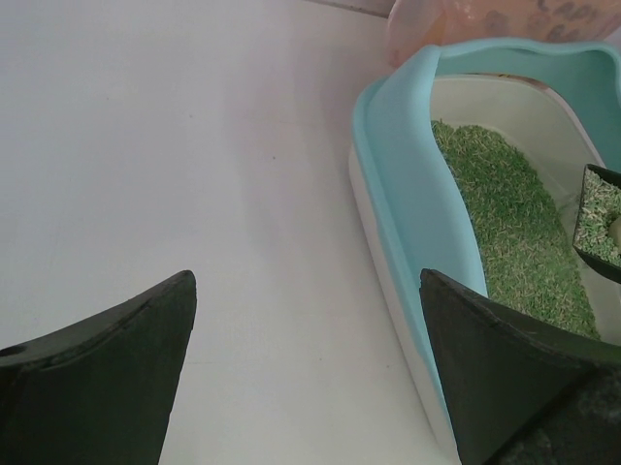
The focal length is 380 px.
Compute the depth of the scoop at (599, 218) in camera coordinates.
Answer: The scoop at (599, 218) is at a depth of 12.7 in.
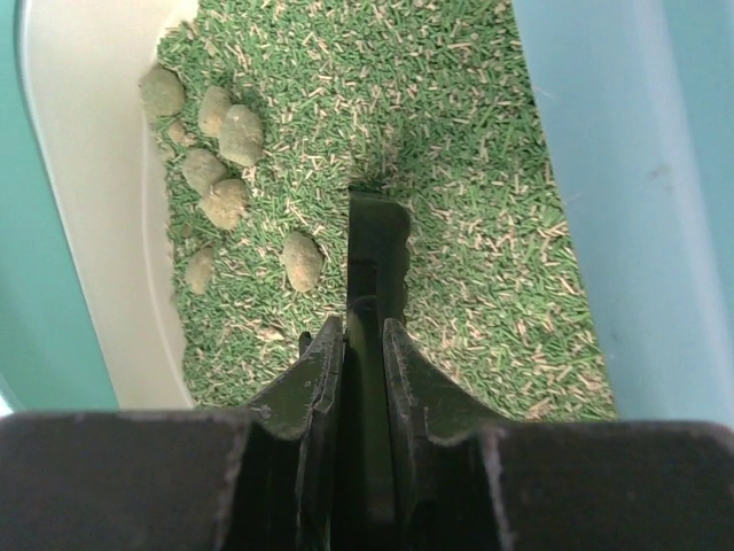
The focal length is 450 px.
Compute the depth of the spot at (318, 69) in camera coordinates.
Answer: The spot at (318, 69) is at a depth of 10.0 in.
